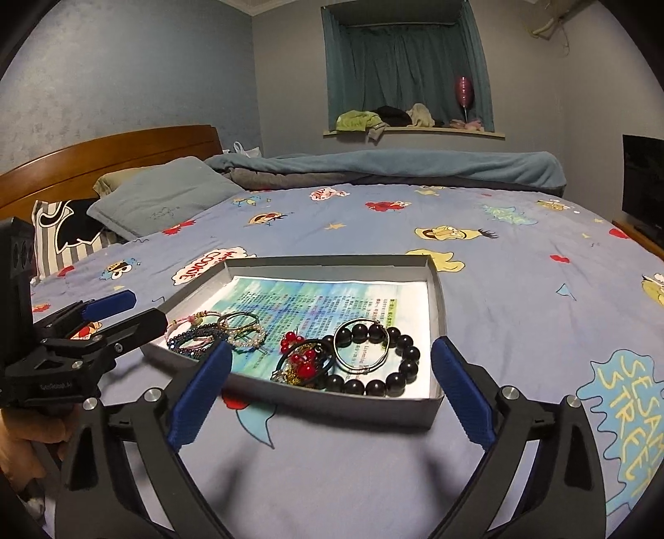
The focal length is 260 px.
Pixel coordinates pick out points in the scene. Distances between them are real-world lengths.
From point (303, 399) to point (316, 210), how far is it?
0.630m

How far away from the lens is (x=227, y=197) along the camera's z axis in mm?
1090

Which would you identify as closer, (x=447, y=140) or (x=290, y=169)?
(x=290, y=169)

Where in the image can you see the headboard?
(103, 158)

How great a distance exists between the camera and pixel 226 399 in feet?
0.558

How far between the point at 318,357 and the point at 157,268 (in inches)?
17.56

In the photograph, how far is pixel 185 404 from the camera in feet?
0.215

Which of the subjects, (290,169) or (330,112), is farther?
(330,112)

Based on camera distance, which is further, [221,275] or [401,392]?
[221,275]

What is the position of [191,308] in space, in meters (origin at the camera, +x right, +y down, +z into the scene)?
(-0.181, 0.048, 0.302)

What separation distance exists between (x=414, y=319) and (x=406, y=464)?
0.476 feet

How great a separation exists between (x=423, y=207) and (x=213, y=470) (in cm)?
69.2

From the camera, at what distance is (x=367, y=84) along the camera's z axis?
2214 mm

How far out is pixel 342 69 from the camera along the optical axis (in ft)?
6.176

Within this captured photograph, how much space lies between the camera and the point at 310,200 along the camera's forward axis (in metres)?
0.841

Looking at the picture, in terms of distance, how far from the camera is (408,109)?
7.251 feet

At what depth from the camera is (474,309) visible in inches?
8.98

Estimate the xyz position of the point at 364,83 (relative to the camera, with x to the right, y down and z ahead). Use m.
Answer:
(0.397, -2.058, 2.199)

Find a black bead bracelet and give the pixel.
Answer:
(386, 365)
